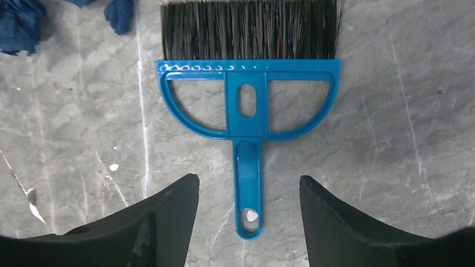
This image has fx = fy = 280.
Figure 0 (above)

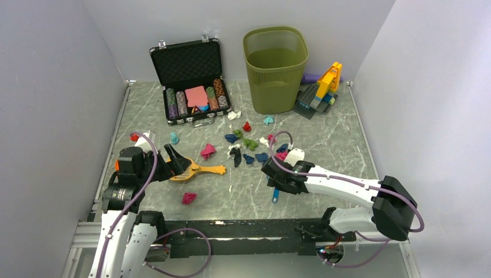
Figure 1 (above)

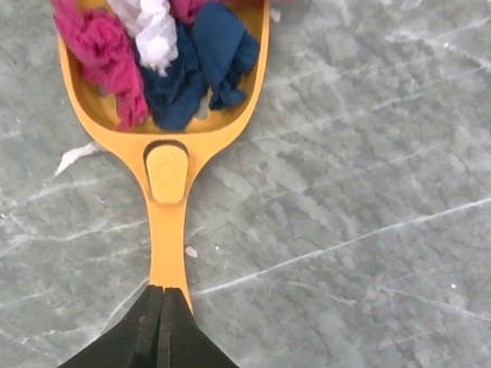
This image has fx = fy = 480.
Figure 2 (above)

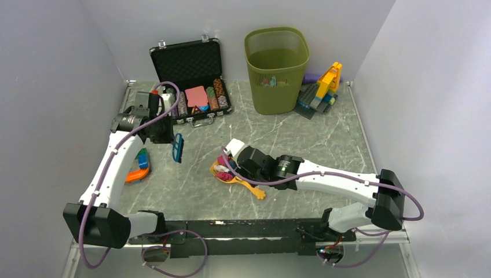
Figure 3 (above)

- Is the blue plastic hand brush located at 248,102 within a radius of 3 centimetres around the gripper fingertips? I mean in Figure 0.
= no
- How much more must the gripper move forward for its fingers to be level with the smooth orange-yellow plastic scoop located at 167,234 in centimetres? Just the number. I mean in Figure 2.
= 8.2
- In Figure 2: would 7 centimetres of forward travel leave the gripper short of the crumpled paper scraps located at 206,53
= yes
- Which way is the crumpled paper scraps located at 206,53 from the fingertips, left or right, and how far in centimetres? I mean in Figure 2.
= 1.8 to the right
